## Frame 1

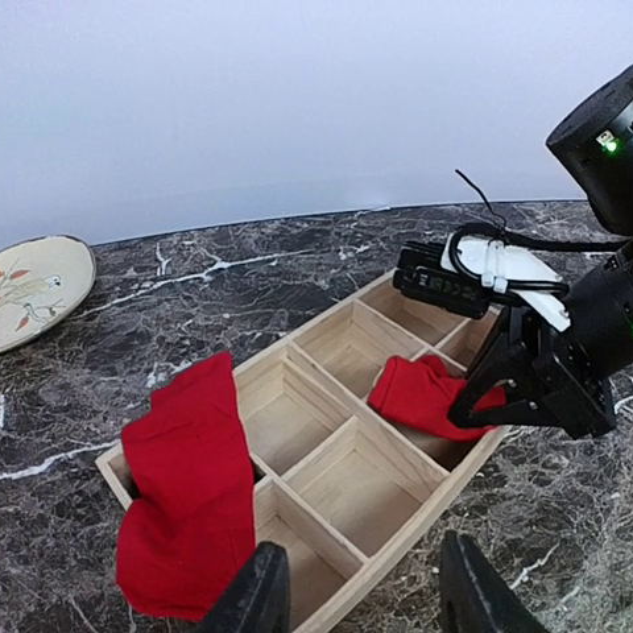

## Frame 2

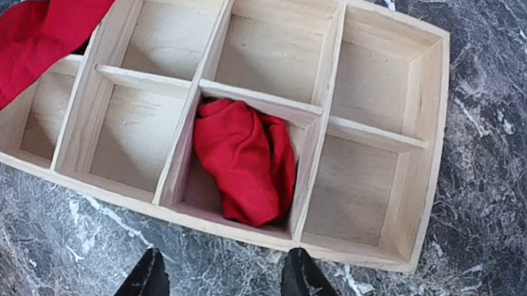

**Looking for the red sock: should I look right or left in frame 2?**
left

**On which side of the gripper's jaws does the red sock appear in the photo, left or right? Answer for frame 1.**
left

